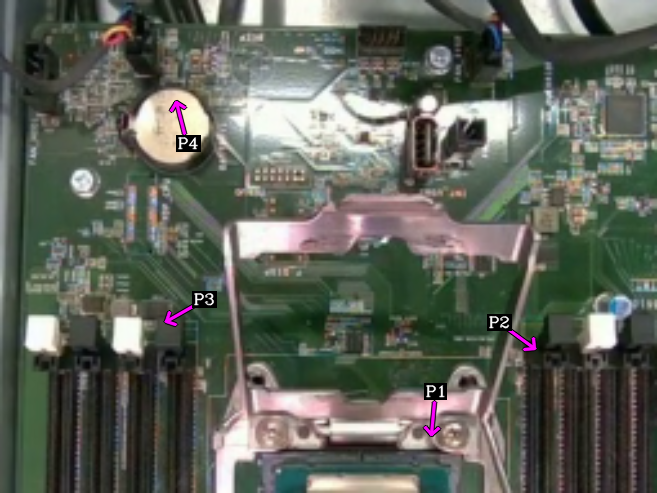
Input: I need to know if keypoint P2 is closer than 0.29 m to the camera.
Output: yes
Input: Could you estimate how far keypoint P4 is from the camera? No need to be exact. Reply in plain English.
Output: Close to 0.17 m.
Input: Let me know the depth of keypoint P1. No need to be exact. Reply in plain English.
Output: Roughly 0.16 m from the viewpoint.
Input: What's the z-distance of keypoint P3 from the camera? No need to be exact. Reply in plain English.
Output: The camera is 0.15 m from keypoint P3.
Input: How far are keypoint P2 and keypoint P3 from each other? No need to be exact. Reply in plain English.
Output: It's about 0.09 m.
